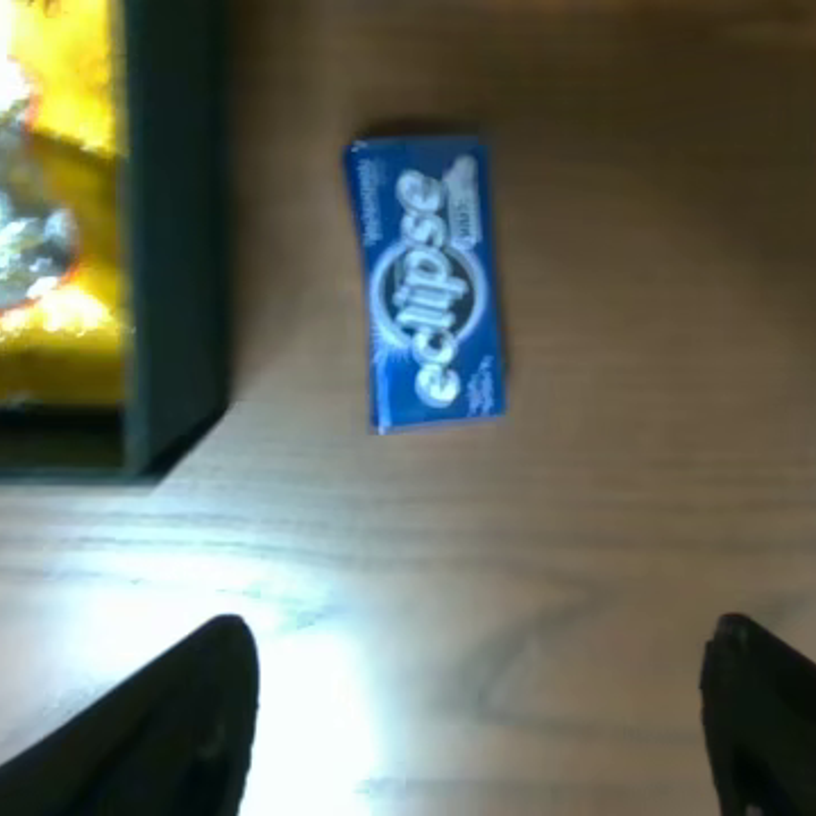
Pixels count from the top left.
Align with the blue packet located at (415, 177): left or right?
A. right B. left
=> B. left
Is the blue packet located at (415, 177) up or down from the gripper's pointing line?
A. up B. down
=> A. up
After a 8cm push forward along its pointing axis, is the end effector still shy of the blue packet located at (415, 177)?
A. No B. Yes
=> B. Yes
